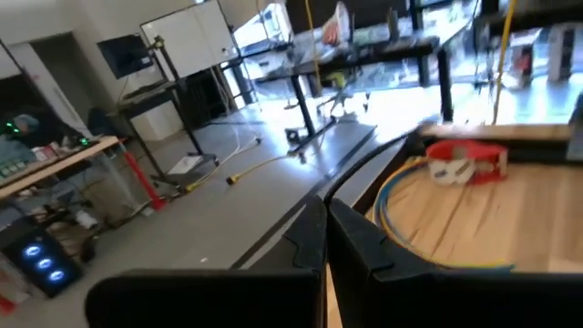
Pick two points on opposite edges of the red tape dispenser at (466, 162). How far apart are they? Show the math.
Physical span ≈ 8.3 cm
Endpoints: (466, 140), (467, 182)
Span in pixels = √((467 − 466)² + (182 − 140)²) = 42 px
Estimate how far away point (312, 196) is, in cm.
220.6
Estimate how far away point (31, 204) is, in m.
2.396
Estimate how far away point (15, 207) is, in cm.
223.5
